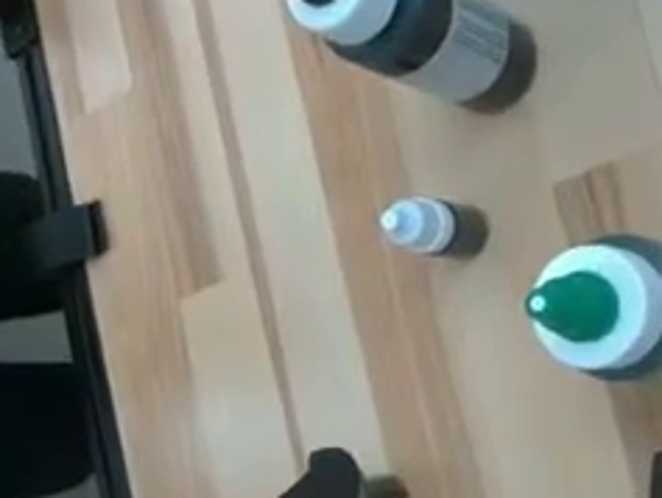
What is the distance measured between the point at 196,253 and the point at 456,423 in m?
0.144

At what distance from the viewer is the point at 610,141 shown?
291 mm

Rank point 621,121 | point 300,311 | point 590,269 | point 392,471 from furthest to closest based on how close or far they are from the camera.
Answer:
1. point 300,311
2. point 392,471
3. point 621,121
4. point 590,269

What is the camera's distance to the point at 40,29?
1.547 feet

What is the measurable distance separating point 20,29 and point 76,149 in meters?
0.072

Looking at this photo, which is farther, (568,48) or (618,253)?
(568,48)

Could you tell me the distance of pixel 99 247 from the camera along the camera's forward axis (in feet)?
1.426

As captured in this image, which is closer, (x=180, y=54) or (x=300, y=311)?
(x=300, y=311)

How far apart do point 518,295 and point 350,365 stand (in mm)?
75

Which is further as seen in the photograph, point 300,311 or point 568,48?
point 300,311

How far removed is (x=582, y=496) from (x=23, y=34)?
35.1cm

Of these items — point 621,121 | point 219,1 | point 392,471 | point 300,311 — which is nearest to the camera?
point 621,121

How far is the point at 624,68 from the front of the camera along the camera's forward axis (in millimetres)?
290

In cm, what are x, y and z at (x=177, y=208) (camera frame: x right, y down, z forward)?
(-6.6, -1.7, 40.9)

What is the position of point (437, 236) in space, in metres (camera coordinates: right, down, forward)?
(0.034, -0.004, 0.290)

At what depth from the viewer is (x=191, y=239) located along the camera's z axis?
403 mm

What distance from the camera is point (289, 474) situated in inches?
14.30

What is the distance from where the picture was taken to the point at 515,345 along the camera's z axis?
307 millimetres

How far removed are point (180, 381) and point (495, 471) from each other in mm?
156

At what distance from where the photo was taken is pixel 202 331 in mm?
395

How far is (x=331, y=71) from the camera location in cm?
36.3

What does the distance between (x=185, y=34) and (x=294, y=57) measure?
0.063 meters

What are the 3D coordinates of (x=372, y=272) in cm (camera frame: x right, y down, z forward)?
(1.7, 0.9, 34.5)
